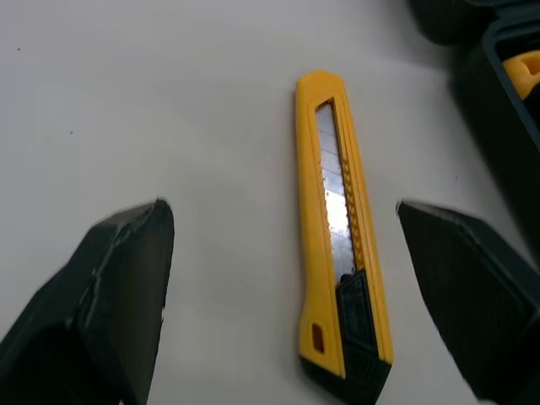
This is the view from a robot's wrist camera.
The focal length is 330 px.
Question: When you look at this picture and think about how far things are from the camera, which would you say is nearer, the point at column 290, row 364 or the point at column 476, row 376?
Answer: The point at column 476, row 376.

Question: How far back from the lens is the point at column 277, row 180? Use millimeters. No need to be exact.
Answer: 156 millimetres.

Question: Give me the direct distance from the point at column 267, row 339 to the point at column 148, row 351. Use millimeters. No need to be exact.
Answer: 69 millimetres.

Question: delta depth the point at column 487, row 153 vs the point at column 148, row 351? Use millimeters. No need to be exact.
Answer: 85 millimetres.

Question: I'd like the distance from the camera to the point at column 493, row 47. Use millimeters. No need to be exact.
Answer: 158 millimetres.

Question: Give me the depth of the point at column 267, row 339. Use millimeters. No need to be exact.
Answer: 132 millimetres.

